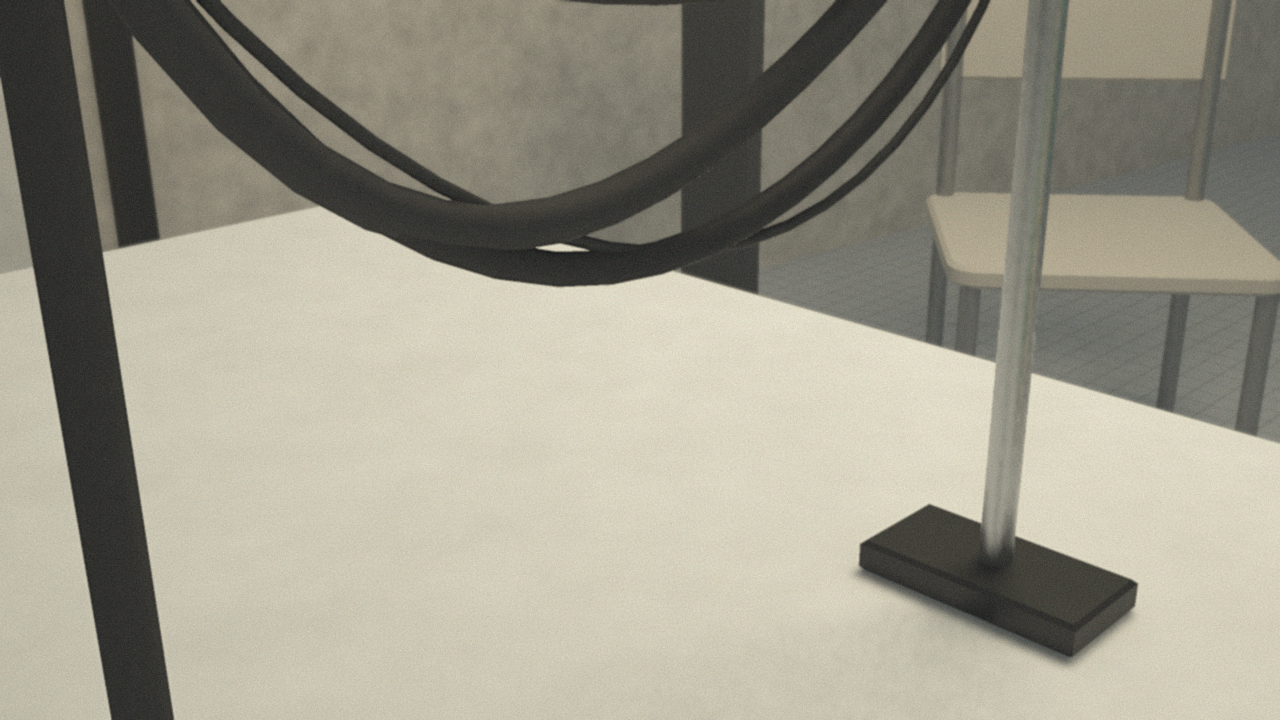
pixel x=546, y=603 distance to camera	58.4 centimeters
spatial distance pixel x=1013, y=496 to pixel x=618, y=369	32.2 centimeters
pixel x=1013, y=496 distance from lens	56.8 centimeters
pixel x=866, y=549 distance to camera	60.2 centimeters
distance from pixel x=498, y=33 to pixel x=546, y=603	227.3 centimeters
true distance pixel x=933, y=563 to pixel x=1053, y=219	154.6 centimeters
